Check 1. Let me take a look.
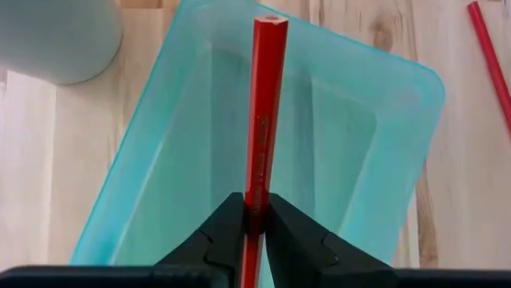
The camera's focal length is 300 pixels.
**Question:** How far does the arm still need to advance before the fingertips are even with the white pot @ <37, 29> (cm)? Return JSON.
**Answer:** {"value_cm": 7.7}

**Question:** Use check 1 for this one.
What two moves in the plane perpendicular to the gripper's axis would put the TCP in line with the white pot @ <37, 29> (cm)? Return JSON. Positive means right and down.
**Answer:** {"right_cm": -11.6, "down_cm": -6.5}

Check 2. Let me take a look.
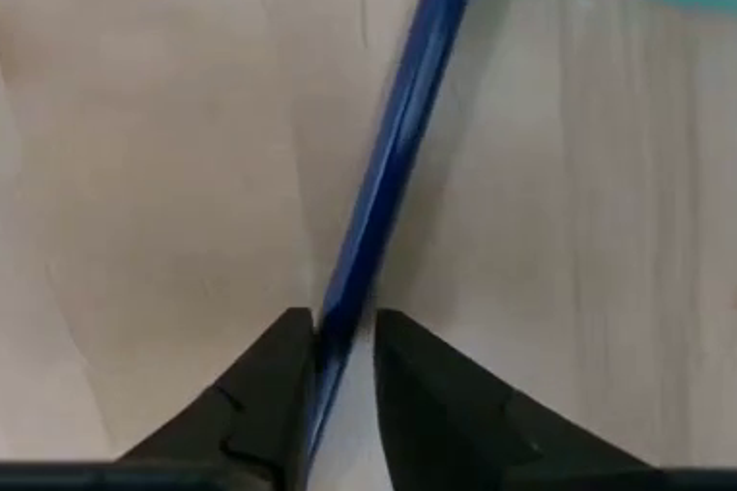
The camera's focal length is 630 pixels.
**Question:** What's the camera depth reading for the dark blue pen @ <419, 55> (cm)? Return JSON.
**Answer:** {"value_cm": 9.9}

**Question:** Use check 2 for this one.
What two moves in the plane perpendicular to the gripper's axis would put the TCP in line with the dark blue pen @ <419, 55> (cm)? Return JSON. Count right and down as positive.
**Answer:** {"right_cm": 0.9, "down_cm": -4.8}

